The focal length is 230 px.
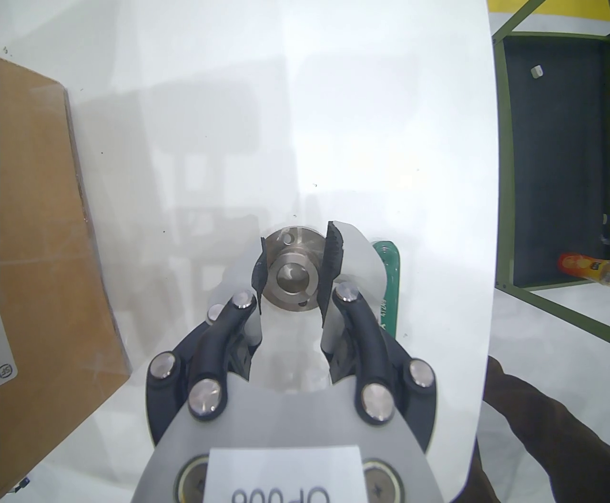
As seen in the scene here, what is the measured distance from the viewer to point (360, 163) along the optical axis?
0.452ft

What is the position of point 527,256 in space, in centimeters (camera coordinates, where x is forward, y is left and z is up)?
(55.5, -62.3, -3.2)

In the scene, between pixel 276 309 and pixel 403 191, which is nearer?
pixel 403 191

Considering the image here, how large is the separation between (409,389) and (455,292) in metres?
0.11

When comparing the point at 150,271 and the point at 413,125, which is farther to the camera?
the point at 150,271

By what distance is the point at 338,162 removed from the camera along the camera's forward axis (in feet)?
0.46

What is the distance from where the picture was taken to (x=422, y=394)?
2.42 inches

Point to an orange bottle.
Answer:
(584, 267)

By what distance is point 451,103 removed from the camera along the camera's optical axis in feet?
0.41

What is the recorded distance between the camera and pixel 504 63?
1.599 feet

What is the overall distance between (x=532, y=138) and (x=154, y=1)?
2.634 ft

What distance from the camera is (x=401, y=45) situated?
12.4 centimetres

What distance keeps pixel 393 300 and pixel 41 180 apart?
235 millimetres

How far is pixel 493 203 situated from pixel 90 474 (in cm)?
45.2

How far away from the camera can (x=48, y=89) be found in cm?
14.2

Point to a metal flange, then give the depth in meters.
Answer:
(289, 279), 0.130 meters

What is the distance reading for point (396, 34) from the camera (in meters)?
0.12

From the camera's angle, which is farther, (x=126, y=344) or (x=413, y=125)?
(x=126, y=344)

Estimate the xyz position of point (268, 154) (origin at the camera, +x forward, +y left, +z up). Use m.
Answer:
(0.144, 0.016, 0.057)
